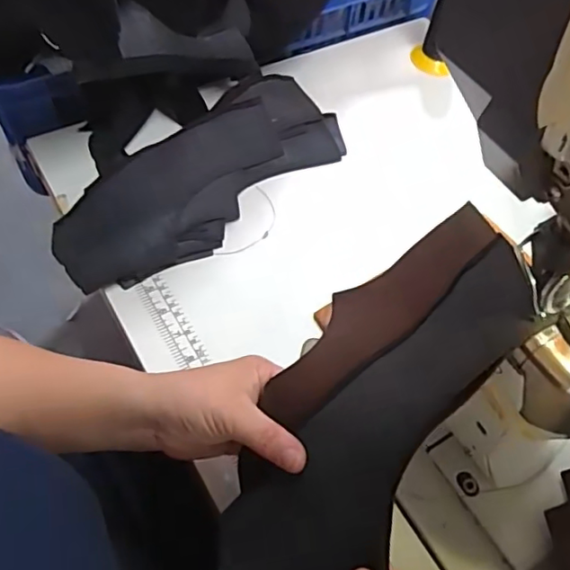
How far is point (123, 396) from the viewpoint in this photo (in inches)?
14.79

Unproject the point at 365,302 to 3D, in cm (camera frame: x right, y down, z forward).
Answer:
(5.7, 1.2, 41.1)

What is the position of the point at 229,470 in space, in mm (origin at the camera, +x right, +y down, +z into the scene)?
(-40, 134, 418)

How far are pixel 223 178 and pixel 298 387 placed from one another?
0.255 metres

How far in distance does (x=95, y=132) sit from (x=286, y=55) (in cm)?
25.0

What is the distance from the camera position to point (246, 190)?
573mm

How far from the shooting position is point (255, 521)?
36.0 cm

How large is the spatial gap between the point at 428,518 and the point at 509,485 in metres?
0.062

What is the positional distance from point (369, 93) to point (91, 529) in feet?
1.835

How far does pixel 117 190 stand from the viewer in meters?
0.517

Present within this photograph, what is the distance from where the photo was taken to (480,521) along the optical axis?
0.408 meters

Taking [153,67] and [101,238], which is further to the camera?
[153,67]

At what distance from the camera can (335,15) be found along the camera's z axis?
0.712 meters

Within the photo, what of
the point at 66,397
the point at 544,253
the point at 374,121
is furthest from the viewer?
the point at 374,121

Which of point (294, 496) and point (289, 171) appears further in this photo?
point (289, 171)

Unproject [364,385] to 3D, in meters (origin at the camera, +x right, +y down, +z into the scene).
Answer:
(0.047, 0.060, 0.345)

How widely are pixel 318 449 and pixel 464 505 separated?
0.472 ft

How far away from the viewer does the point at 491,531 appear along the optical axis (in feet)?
1.325

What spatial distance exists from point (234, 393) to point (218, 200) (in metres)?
0.229

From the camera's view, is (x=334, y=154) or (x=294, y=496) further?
(x=334, y=154)

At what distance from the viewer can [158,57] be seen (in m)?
0.556

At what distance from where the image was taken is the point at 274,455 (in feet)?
1.134

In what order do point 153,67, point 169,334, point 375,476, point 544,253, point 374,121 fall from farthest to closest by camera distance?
point 374,121
point 153,67
point 169,334
point 375,476
point 544,253
